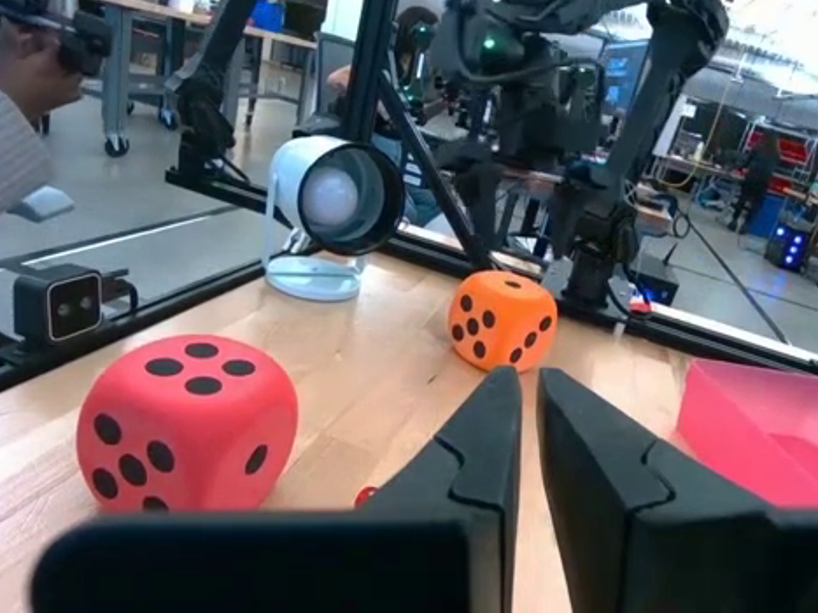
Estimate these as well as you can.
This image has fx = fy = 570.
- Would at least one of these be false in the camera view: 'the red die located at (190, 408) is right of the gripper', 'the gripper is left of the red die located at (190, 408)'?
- yes
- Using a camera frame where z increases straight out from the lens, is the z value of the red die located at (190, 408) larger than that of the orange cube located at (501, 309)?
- no
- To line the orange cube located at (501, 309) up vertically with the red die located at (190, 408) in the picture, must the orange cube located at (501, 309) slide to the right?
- no
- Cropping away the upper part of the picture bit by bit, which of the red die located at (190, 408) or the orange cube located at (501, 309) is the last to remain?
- the red die
